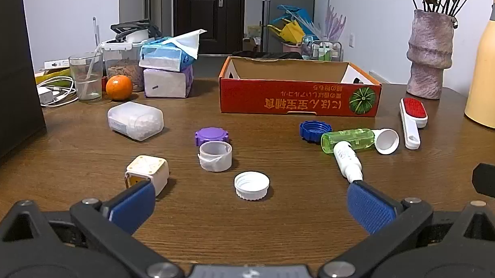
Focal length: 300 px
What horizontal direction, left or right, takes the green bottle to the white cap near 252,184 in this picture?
left

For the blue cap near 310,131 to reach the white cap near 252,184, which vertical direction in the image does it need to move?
down

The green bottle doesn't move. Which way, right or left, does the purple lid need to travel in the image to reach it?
right

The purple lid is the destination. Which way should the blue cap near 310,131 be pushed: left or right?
left

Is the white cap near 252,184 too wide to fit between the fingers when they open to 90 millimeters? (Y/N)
N

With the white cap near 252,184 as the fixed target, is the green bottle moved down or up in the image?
down

